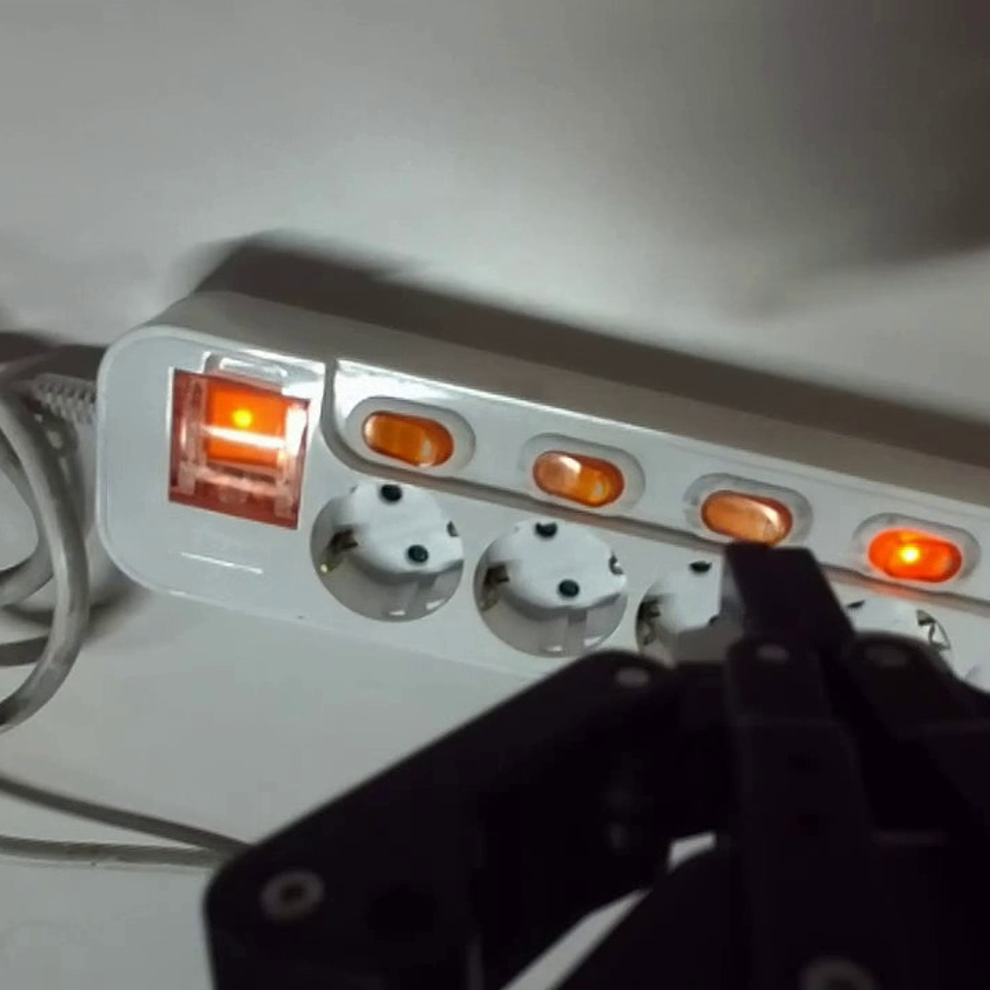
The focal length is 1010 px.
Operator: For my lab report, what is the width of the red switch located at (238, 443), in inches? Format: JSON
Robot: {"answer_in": 1.3}
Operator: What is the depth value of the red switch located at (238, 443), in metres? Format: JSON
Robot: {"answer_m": 0.245}
